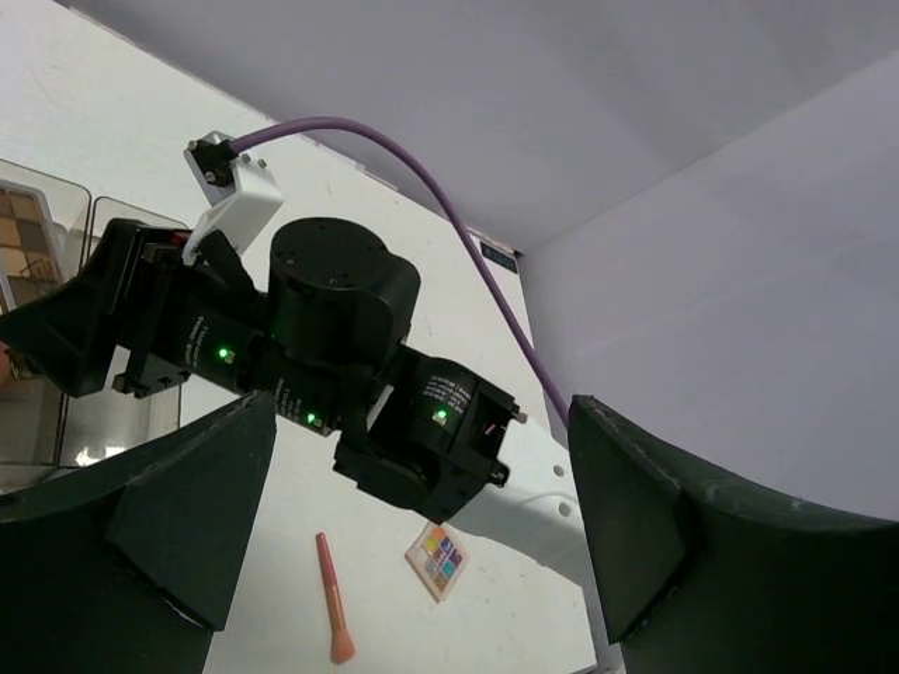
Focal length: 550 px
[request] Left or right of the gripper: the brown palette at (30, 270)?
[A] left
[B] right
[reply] A
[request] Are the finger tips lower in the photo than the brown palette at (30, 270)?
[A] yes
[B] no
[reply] A
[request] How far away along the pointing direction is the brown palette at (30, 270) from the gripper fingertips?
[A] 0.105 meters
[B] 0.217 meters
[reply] B
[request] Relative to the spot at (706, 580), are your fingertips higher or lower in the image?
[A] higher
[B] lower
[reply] A
